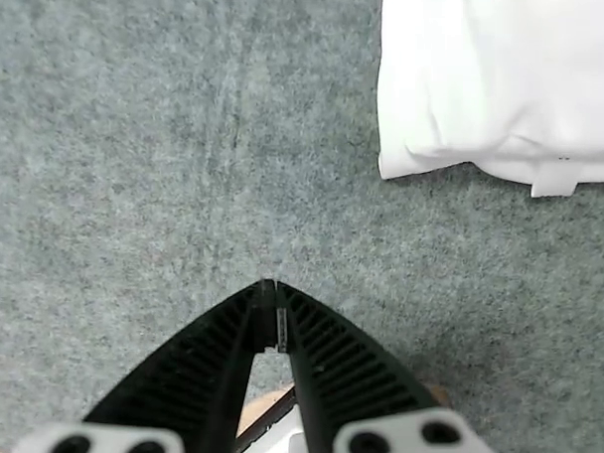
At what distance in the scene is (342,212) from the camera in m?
0.18

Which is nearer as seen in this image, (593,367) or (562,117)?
(562,117)

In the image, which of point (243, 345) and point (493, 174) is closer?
point (243, 345)

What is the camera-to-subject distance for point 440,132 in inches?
6.32

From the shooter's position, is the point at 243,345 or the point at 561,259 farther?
the point at 561,259

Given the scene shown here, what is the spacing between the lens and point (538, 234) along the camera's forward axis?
0.18 metres

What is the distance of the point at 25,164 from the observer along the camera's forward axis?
17.4cm

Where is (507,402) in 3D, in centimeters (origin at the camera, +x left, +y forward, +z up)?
(-9.6, 21.6, -8.2)

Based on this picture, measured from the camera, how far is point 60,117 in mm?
167

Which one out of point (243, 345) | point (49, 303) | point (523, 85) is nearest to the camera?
point (243, 345)

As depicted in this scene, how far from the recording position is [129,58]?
6.29 inches

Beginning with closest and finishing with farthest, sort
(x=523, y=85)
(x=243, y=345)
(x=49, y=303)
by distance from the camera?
(x=243, y=345) → (x=523, y=85) → (x=49, y=303)

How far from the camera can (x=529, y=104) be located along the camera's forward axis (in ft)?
0.54

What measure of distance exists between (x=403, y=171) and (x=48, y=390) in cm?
19.5

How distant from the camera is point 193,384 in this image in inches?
3.44

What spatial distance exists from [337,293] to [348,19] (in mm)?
107

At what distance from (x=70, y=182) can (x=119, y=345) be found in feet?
0.26

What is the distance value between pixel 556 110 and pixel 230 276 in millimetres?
140

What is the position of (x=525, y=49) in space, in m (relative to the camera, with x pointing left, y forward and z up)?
(-0.078, 0.159, 0.062)

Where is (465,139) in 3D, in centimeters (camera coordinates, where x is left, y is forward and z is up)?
(-5.7, 16.0, 3.1)

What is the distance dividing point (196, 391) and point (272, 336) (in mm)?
35

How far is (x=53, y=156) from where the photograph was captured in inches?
6.80

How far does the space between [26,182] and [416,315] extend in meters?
0.17
